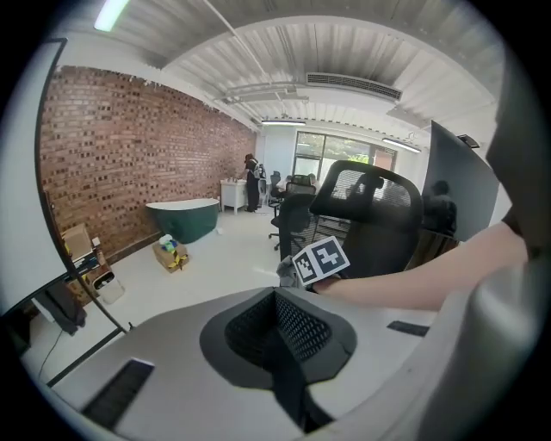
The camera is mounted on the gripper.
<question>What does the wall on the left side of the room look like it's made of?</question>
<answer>It looks like it's made of reddish-brown bricks.</answer>
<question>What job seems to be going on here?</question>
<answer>Unclear; someone's arm is reaching out</answer>
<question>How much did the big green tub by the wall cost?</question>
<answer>I can't tell its price from a photo.</answer>
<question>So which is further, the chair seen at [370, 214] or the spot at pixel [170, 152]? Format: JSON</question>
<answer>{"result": "spot at pixel [170, 152]"}</answer>
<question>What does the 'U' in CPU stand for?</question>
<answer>Unit</answer>
